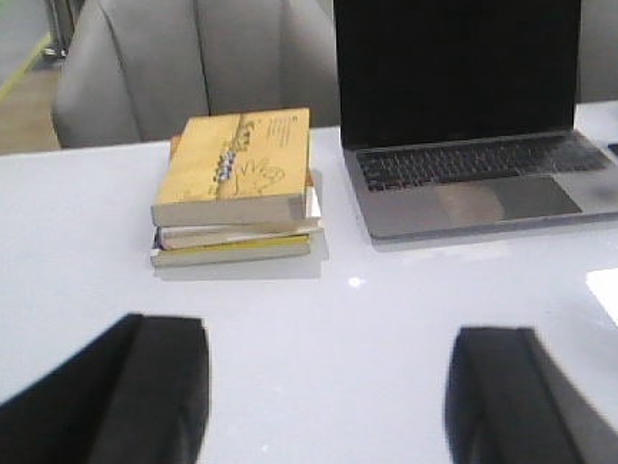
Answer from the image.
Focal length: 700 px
Query: How far does the camera sit from the spot at pixel 311,25, in cm? Answer in JSON.
Result: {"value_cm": 113.2}
Query: How far does the camera sit from the spot at pixel 366,234, in cm? Answer in JSON.
Result: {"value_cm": 71.6}
Query: How far does the camera sit from the spot at pixel 232,436, in cm? Answer in JSON.
Result: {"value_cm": 50.0}
Query: How far does the camera sit from the spot at pixel 319,391, in cm? Answer in JSON.
Result: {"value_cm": 53.1}
Query: How far does the camera sit from the spot at pixel 196,381, in cm? Answer in JSON.
Result: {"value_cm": 10.2}
Query: How far does the camera sit from the spot at pixel 475,431, in cm? Answer in JSON.
Result: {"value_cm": 9.5}
Query: Please compute the straight-line distance between the spot at pixel 475,431 and the spot at pixel 196,381. Report lengths in cm. Answer in JSON.
Result: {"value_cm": 3.9}
